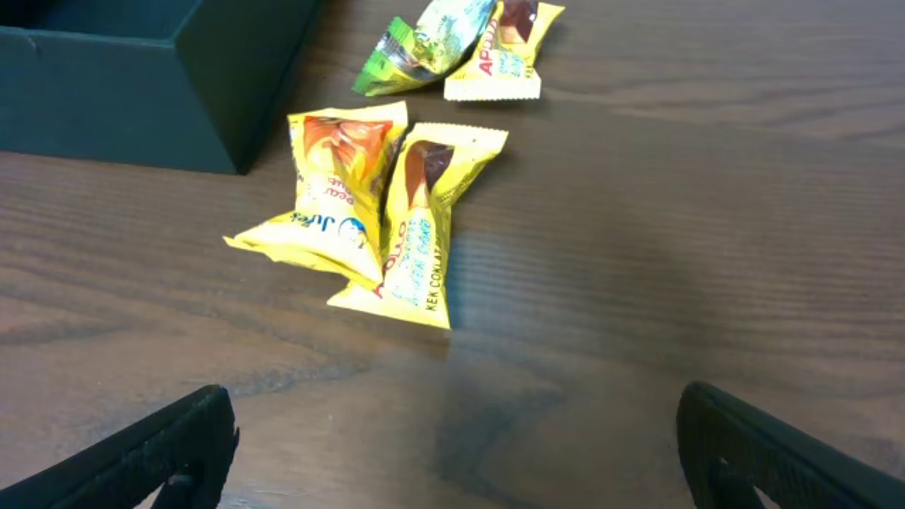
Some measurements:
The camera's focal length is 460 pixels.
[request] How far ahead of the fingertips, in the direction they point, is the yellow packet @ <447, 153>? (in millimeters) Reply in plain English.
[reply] For the fingertips to be even with the yellow packet @ <447, 153>, the arm must advance 148 millimeters.
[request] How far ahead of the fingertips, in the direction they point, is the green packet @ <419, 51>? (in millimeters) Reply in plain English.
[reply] For the fingertips to be even with the green packet @ <419, 51>, the arm must advance 210 millimeters.
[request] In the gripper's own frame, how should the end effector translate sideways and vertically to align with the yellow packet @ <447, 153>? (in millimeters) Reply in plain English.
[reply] The in-plane displacement from the gripper axis to the yellow packet @ <447, 153> amounts to 1 millimeter to the left and 23 millimeters up.
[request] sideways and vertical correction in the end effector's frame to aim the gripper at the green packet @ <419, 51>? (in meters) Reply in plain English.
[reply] The sideways and vertical offset from the gripper's axis to the green packet @ <419, 51> is 0.018 meters to the left and 0.067 meters up.
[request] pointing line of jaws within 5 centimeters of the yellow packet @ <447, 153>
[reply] Yep
